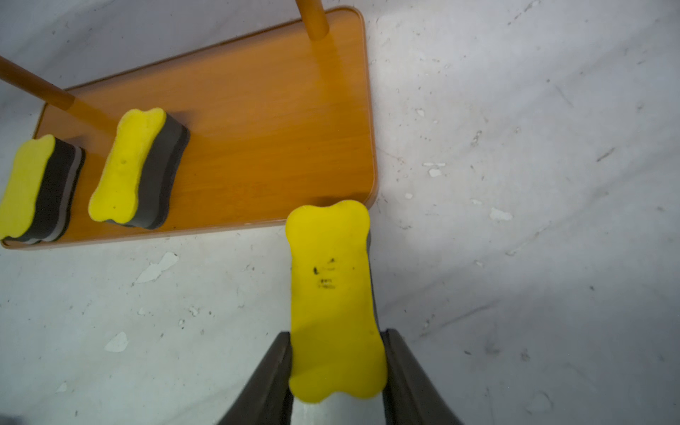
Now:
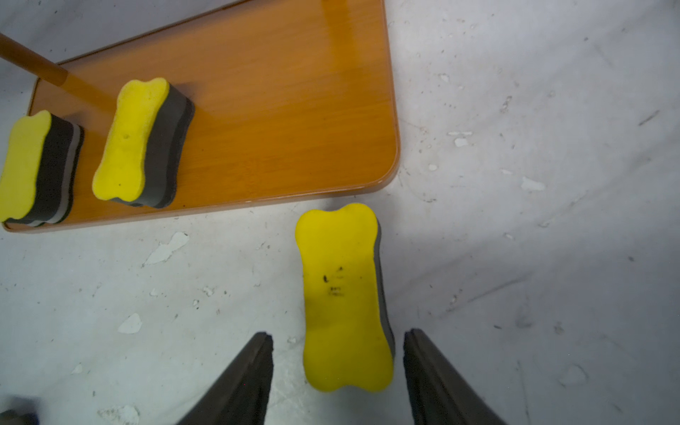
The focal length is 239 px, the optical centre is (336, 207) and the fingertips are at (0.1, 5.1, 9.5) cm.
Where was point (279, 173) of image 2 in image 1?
[265, 198]
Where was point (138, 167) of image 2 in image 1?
[133, 191]
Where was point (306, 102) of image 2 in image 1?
[292, 132]
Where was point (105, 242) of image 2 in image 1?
[98, 260]
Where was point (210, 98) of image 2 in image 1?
[204, 126]
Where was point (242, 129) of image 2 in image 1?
[232, 156]
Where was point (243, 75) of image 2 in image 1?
[236, 106]
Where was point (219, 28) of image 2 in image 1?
[216, 62]
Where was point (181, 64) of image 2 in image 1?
[180, 94]
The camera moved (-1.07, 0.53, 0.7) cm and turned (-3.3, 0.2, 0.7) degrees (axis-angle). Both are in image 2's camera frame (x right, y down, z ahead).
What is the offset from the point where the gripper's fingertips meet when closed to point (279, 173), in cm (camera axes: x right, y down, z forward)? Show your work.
Same point in image 1: (265, 198)
Lens distortion: small
Corrected for the turn = (265, 198) rotated by (3.3, -0.2, -0.7) degrees = (264, 185)
Parallax in x = 264 - 279 = -15 px
Pixels from centre = 264 - 336 = -72 px
Depth = (focal length * move right - pixels from centre * move ahead) / parallax = (239 * (-1.07) - (-72) * 0.7) / (-15) = (-255.73 - (-50.4)) / (-15) = -205.33 / (-15) = 13.7 cm
Right of the camera = (x - centre x) * depth / focal length = (279 - 336) * 13.7 / 239 = -3.3 cm
Down from the camera = (y - centre y) * depth / focal length = (173 - 207) * 13.7 / 239 = -1.9 cm
From the fingertips = (right, down, depth) - fingertips = (-3.3, -1.9, 13.7) - (0.1, 5.1, 9.5) = (-3.4, -7.0, 4.2) cm
Would closing now pinch that exact spot? no
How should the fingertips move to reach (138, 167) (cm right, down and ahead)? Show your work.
Same point in image 1: (133, 191)
Lens distortion: small, but non-square pixels can throw off triangulation
Estimated depth: about 13.1 cm
Right of the camera = (x - centre x) * depth / focal length = (138 - 336) * 13.1 / 239 = -10.9 cm
Down from the camera = (y - centre y) * depth / focal length = (167 - 207) * 13.1 / 239 = -2.2 cm
From the fingertips = (right, down, depth) - fingertips = (-10.9, -2.2, 13.1) - (0.1, 5.1, 9.5) = (-11.0, -7.3, 3.6) cm
Would closing now pinch that exact spot? no
